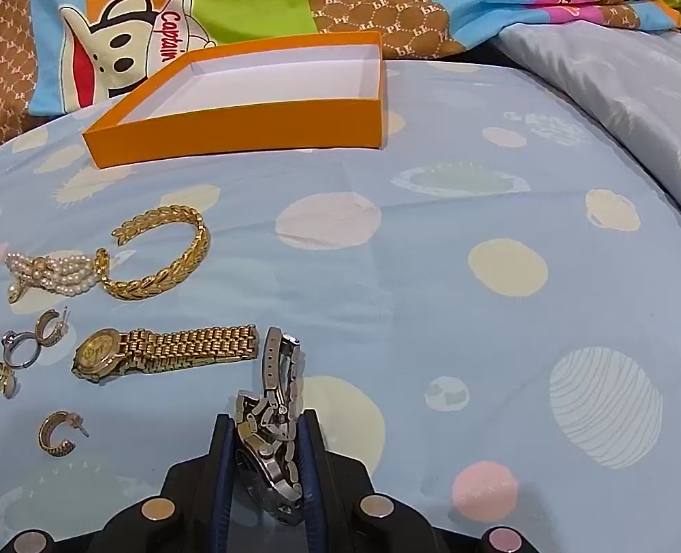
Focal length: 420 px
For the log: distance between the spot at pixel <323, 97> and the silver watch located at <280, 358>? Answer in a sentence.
The distance is about 24.8cm.

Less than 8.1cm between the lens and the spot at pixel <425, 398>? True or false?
False.

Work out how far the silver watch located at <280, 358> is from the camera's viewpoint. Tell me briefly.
13.3cm, roughly.

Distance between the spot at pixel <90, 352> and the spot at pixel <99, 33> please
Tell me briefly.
About 46.5cm apart.

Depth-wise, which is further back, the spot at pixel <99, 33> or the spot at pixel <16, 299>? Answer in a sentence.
That would be the spot at pixel <99, 33>.

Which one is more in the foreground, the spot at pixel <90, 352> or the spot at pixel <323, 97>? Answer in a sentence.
That's the spot at pixel <90, 352>.

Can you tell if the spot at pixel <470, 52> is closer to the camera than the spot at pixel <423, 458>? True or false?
False.

